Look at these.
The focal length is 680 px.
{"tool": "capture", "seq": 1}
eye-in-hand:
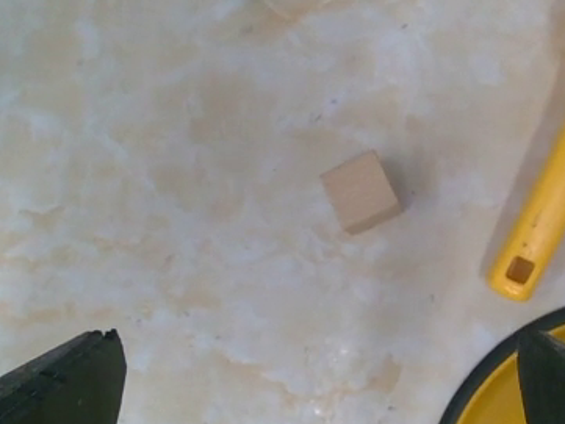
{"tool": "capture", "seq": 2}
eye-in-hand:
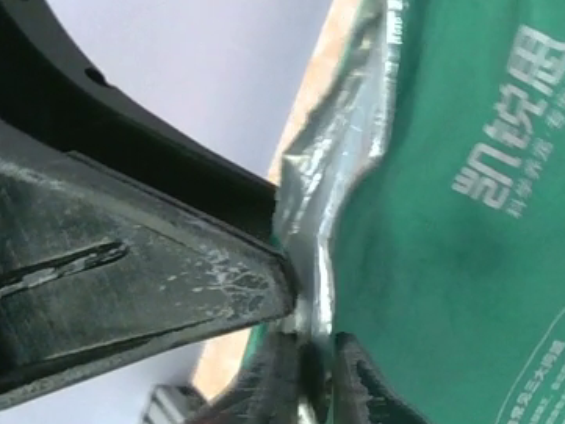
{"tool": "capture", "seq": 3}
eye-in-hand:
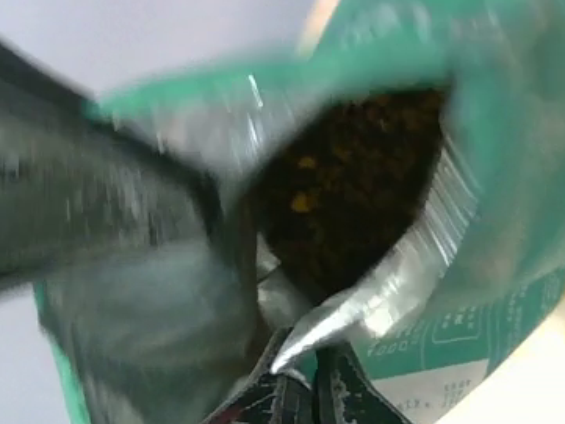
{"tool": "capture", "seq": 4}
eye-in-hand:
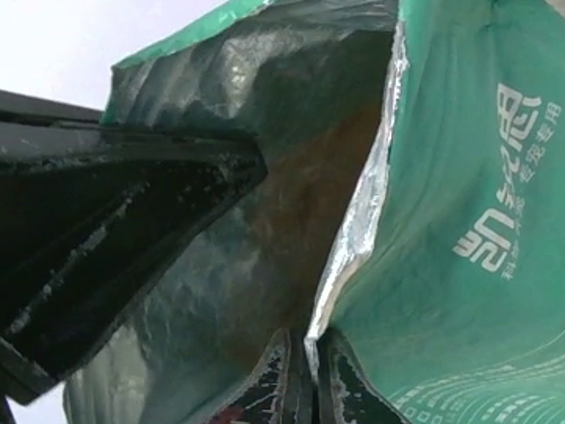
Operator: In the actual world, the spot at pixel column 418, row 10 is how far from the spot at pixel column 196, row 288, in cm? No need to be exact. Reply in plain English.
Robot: The distance of the spot at pixel column 418, row 10 from the spot at pixel column 196, row 288 is about 11 cm.
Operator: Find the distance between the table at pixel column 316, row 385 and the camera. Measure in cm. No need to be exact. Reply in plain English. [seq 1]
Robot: The picture puts the table at pixel column 316, row 385 at a depth of 35 cm.
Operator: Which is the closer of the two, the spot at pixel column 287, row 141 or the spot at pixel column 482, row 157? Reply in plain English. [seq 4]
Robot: Of the spot at pixel column 287, row 141 and the spot at pixel column 482, row 157, nearest the camera position is the spot at pixel column 482, row 157.
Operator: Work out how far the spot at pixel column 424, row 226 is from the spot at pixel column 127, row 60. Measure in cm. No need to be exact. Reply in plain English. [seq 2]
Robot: A string stretched from the spot at pixel column 424, row 226 to the spot at pixel column 127, row 60 would measure 60 cm.
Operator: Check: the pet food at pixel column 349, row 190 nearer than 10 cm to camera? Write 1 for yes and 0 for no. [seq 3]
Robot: 0
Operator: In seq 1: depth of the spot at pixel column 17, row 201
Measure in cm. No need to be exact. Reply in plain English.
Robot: The picture puts the spot at pixel column 17, row 201 at a depth of 41 cm.
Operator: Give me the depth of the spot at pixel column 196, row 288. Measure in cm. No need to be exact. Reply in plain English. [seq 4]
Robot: The spot at pixel column 196, row 288 has a depth from the camera of 19 cm.
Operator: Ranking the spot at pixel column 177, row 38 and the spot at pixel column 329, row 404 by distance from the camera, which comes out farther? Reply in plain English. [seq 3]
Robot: Comparing how far the spot at pixel column 177, row 38 and the spot at pixel column 329, row 404 are from the camera, the farther is the spot at pixel column 177, row 38.
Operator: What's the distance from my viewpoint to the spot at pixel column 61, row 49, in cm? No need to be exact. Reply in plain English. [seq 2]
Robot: The camera sees the spot at pixel column 61, row 49 at a depth of 19 cm.
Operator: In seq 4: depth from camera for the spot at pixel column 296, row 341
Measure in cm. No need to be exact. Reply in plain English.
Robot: The picture puts the spot at pixel column 296, row 341 at a depth of 13 cm.
